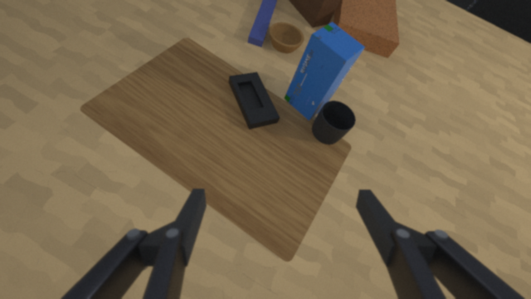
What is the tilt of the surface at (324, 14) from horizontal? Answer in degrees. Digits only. 90
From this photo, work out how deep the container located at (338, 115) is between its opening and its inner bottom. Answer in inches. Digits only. 1.6
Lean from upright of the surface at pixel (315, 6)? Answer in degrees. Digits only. 0
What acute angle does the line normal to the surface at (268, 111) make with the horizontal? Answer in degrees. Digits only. 90
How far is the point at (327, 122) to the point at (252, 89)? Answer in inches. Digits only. 5.1
